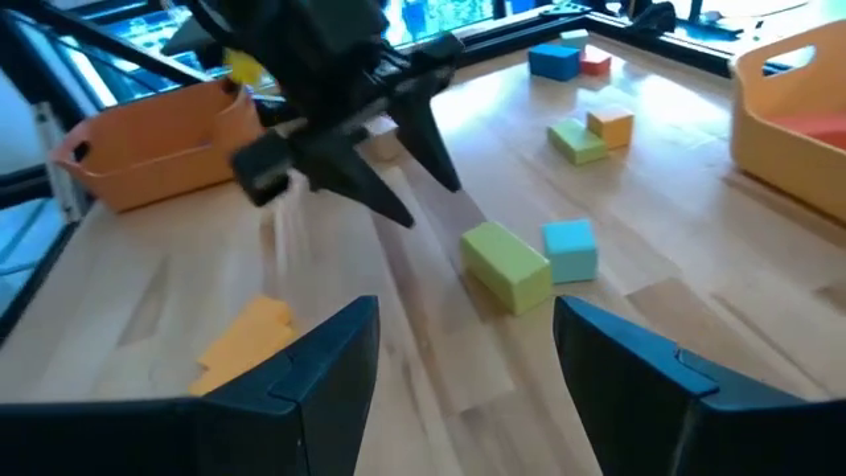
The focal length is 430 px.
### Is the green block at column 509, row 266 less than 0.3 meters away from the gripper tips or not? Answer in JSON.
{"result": true}

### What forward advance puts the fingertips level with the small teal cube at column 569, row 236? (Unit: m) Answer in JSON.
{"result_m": 0.162}

